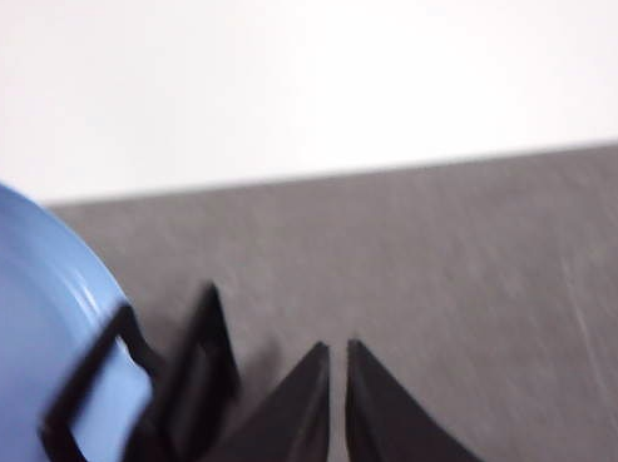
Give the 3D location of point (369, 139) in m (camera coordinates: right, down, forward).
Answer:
(0.078, -0.119, 0.726)

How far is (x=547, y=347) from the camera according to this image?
36.4cm

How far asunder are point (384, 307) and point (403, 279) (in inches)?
1.73

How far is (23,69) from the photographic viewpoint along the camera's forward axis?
726 millimetres

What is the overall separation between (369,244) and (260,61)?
296 mm

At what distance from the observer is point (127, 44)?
2.300 feet

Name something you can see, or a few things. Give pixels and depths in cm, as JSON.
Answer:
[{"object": "round blue plastic plate", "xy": [0, 341], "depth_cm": 32.0}]

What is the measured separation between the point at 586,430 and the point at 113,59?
25.62 inches

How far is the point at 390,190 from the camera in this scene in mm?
663

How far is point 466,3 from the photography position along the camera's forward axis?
2.126ft

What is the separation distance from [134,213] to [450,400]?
1.627ft

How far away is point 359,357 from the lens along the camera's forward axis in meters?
0.11

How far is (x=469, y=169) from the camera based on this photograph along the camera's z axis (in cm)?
69.0

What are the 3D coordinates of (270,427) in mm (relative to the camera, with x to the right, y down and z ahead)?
(-6, 30, 86)

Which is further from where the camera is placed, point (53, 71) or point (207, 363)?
point (53, 71)

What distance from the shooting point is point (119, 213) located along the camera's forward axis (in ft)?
2.35

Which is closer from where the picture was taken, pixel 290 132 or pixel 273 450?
pixel 273 450

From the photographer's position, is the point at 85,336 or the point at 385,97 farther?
the point at 385,97
